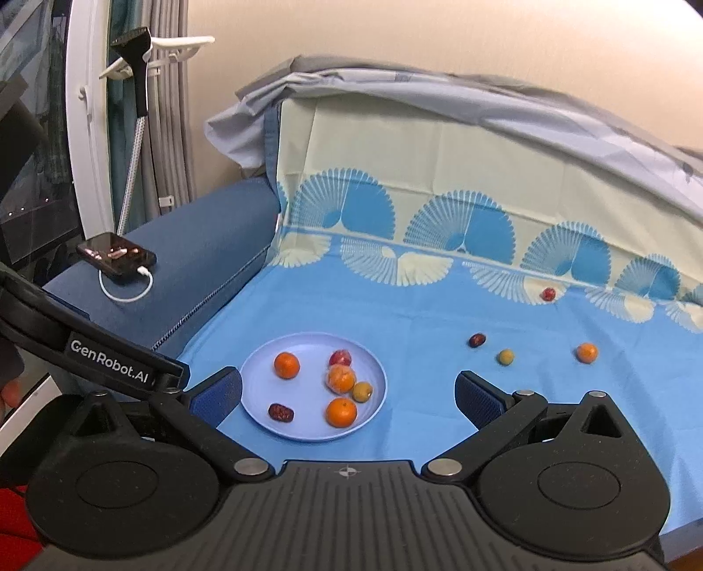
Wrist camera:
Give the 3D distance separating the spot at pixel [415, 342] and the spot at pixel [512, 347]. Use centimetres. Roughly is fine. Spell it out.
seventeen centimetres
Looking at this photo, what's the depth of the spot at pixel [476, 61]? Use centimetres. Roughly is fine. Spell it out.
sixty-eight centimetres
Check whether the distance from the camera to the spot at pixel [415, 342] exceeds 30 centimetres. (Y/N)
Y
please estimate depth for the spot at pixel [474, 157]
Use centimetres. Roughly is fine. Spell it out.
sixty-eight centimetres
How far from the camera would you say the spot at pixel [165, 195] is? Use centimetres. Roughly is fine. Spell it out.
eighty-seven centimetres
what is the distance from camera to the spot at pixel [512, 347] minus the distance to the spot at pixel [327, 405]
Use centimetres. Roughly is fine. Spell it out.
eleven centimetres
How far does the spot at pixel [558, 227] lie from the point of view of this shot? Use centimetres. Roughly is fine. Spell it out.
sixty-eight centimetres
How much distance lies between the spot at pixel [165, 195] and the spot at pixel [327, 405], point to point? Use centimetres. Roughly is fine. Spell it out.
eighty-four centimetres
